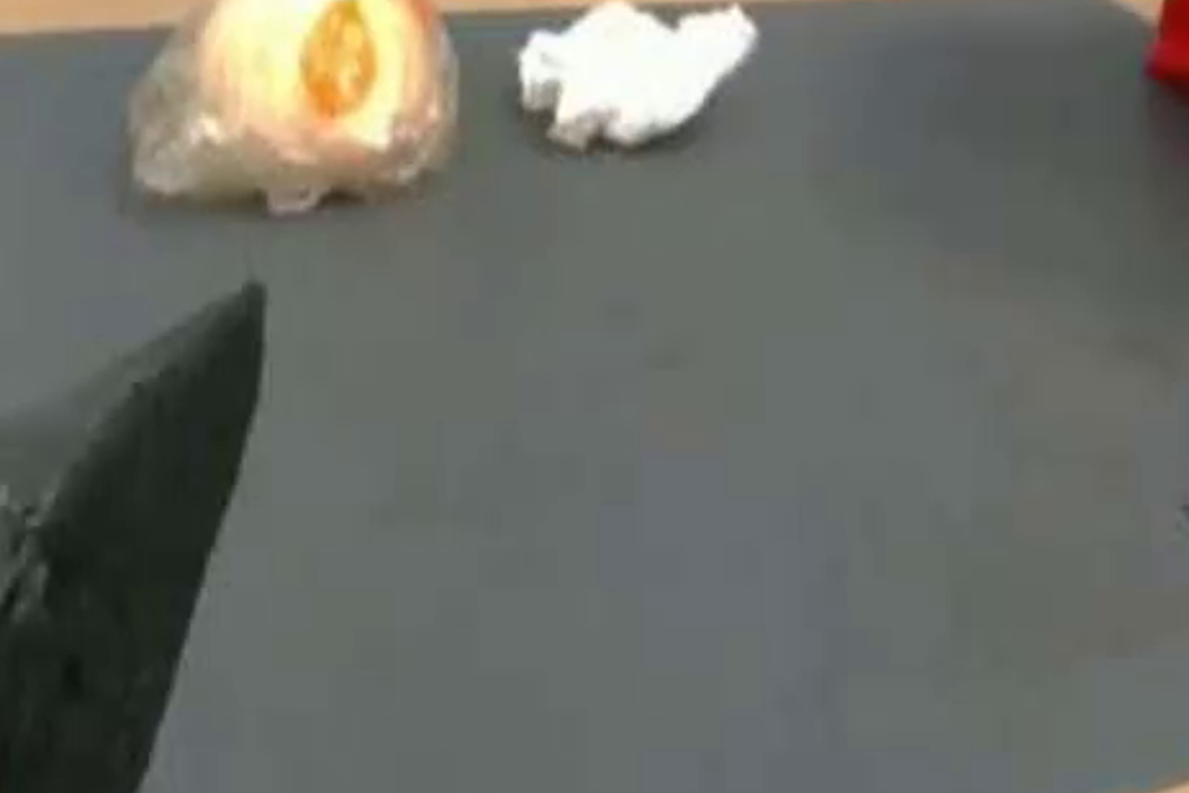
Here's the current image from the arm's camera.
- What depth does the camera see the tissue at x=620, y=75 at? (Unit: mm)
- 438 mm
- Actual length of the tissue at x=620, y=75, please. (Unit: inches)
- 3.0 in
